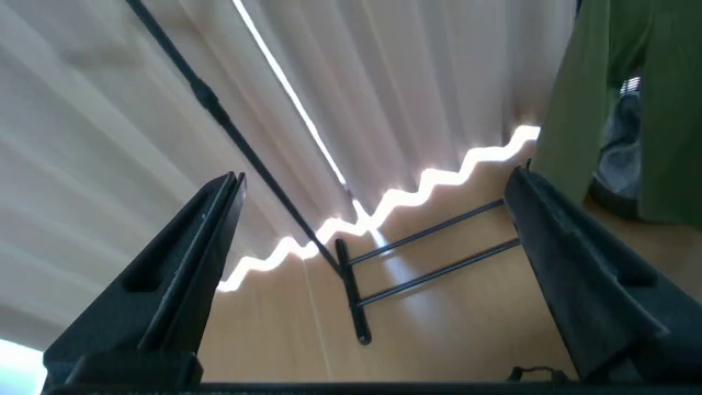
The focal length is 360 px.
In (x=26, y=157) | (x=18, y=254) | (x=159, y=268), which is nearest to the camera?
(x=159, y=268)

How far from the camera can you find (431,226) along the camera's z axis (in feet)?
3.935

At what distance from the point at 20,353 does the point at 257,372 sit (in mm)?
909

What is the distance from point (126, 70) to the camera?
2.610ft

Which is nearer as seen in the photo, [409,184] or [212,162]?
[212,162]

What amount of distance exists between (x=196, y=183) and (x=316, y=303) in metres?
0.543

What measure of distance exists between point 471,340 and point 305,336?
509 millimetres

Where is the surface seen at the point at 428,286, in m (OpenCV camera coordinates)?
(0.239, 0.273, 1.094)

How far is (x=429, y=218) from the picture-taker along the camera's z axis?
1.218m

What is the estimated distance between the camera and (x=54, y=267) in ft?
3.693

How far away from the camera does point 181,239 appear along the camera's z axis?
0.372 ft

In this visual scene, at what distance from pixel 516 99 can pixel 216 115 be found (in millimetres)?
897

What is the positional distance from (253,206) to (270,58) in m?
0.529

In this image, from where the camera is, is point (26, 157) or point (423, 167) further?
point (423, 167)

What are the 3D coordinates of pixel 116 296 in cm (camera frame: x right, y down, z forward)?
(-6.8, 2.9, 10.3)

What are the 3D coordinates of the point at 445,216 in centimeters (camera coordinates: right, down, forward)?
(32.1, 6.4, 120.1)

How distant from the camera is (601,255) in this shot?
109 millimetres

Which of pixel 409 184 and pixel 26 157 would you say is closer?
pixel 26 157

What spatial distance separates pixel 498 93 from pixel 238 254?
1.037 metres

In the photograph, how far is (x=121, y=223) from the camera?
1.064m

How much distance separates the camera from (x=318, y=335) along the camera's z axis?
1.133m

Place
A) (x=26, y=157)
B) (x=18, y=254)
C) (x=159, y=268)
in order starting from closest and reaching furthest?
(x=159, y=268) < (x=26, y=157) < (x=18, y=254)

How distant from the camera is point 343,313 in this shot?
1.147m
